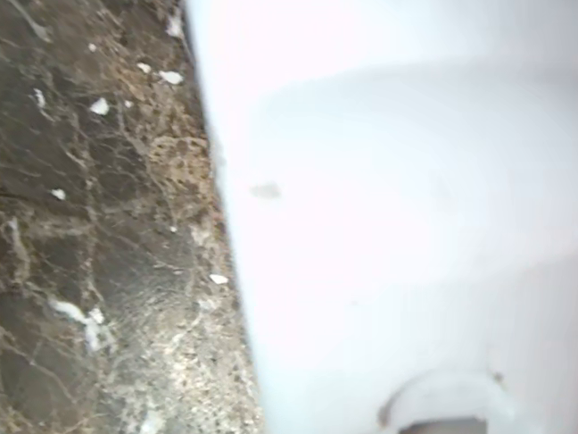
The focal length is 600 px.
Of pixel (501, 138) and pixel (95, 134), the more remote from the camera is pixel (95, 134).
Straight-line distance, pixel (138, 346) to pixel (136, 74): 10.3 cm.
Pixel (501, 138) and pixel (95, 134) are 23.8 cm apart.
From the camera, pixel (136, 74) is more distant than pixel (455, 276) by 20.9 cm.
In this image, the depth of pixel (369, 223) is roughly 6.4 cm.
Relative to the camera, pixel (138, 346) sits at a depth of 26.0 cm.
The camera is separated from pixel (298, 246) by 6.6 cm.
